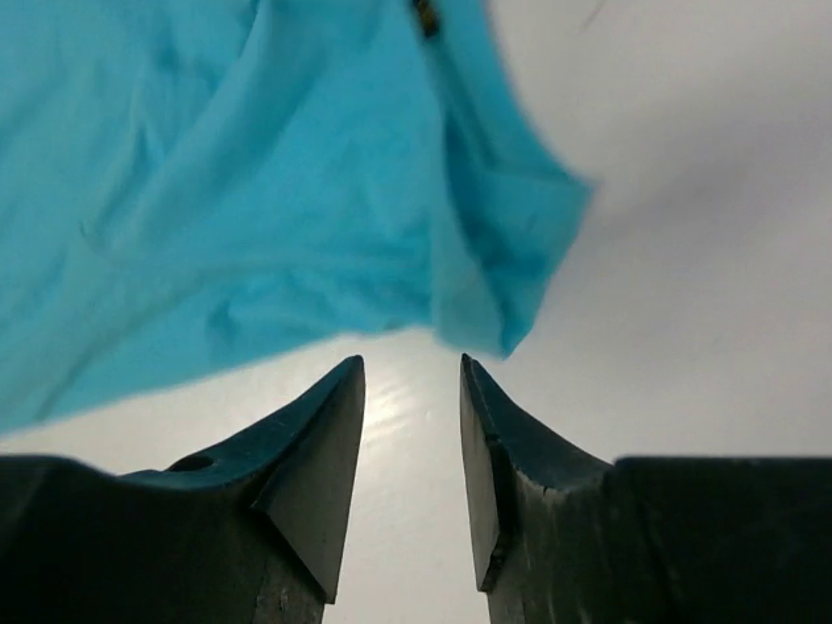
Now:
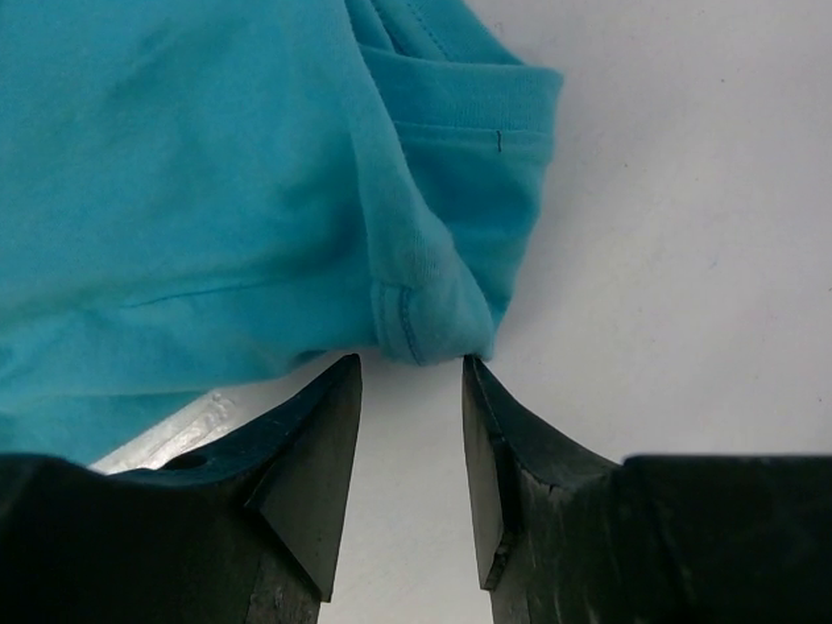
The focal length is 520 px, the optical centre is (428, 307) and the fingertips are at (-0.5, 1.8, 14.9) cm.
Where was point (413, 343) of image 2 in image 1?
[456, 337]
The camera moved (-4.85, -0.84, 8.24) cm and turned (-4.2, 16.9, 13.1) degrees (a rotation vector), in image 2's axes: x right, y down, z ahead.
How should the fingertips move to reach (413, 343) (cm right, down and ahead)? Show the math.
In image 1: (456, 337)
Lens distortion: small
Corrected for the turn = (456, 337) rotated by (4.2, -16.9, -13.1) degrees = (303, 310)
Disparity in x = 303 - 413 = -110 px
Pixels from centre = 303 - 428 = -125 px
Depth = (focal length * move right - pixels from centre * move ahead) / disparity = (520 * (-4.85) - (-125) * 8.24) / (-110) = (-2522 - (-1030)) / (-110) = -1492 / (-110) = 13.6 cm
Right of the camera = (x - centre x) * depth / focal length = (413 - 428) * 13.6 / 520 = -0.4 cm
Down from the camera = (y - centre y) * depth / focal length = (343 - 307) * 13.6 / 520 = 0.9 cm
Offset = (right, down, depth) - fingertips = (-0.4, 0.9, 13.6) - (-0.5, 1.8, 14.9) = (0.1, -0.9, -1.3) cm
Between the fingers? maybe
